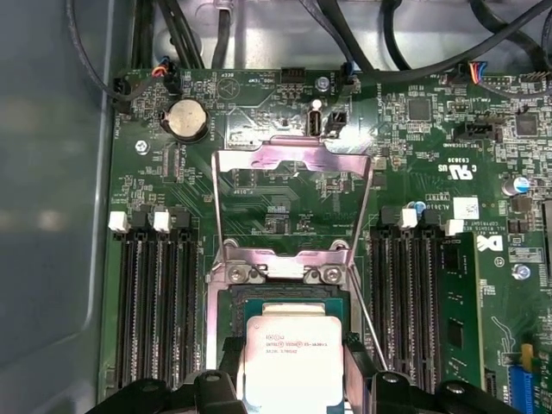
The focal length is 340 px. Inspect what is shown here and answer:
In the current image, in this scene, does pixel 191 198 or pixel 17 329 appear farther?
pixel 191 198

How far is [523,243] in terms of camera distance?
175mm

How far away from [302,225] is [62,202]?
0.356 feet

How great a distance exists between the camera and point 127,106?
0.580ft

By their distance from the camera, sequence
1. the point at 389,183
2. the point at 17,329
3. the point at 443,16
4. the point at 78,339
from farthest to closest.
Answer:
the point at 443,16
the point at 389,183
the point at 78,339
the point at 17,329

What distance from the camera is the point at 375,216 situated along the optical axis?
0.575 feet

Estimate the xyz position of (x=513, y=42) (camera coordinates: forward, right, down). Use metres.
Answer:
(0.186, 0.132, -0.092)

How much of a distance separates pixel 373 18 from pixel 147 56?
13.6cm

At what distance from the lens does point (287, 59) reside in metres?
0.20

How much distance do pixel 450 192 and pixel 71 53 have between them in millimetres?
192

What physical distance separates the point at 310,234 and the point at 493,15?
0.15m

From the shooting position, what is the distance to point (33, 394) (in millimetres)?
125

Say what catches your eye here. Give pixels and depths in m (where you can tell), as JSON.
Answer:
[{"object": "green motherboard", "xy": [414, 147], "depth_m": 0.180}, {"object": "cpu cover", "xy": [293, 159]}]

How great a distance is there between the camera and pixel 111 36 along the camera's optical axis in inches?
7.11

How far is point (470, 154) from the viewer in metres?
0.18

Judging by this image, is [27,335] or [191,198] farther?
[191,198]

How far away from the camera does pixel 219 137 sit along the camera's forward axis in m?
0.18

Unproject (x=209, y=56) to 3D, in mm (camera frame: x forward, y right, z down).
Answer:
(202, -39, -91)
